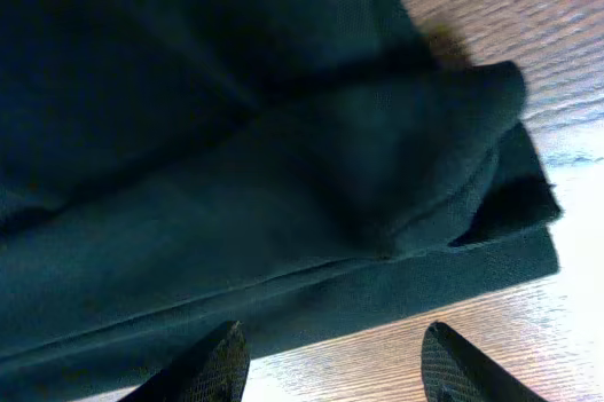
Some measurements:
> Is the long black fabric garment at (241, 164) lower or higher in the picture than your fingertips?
higher
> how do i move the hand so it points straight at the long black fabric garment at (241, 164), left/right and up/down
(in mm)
35 to the left, 27 up
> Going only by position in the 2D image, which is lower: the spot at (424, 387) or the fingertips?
the spot at (424, 387)
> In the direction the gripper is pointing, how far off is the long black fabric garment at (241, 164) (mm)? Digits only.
62
